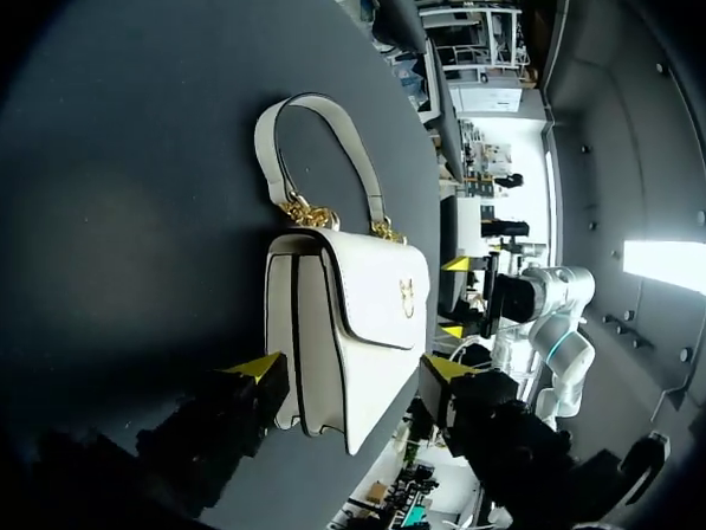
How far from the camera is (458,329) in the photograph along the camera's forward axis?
0.359m

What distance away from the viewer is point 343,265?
0.124 m

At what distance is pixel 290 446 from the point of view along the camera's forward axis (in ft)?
0.533

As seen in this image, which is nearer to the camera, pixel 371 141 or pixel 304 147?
pixel 304 147

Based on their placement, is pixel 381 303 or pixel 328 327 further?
pixel 381 303

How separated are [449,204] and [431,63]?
935 mm

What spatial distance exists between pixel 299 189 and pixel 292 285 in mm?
74

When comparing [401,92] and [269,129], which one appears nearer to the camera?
[269,129]

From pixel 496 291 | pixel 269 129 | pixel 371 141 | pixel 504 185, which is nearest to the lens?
pixel 269 129

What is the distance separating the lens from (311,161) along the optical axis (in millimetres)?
178

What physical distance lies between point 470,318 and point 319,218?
333 millimetres

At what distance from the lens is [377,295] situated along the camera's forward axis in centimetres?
15.3

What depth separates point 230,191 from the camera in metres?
0.118

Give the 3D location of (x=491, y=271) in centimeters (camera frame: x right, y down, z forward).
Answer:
(22.8, 1.0, 36.8)

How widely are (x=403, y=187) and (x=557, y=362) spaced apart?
0.471 m

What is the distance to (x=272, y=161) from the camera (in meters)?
0.128

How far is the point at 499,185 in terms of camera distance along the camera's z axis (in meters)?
4.337

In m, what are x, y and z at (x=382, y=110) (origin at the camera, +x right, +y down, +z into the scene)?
(0.041, -0.215, 0.300)

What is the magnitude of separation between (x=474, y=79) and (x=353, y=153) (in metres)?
4.885

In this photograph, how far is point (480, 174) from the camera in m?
4.585

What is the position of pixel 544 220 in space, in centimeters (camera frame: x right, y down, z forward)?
(387.2, -91.6, 392.3)

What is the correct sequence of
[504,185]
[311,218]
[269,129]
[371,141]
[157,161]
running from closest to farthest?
[157,161] < [269,129] < [311,218] < [371,141] < [504,185]

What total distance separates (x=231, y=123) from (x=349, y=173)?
0.135 metres
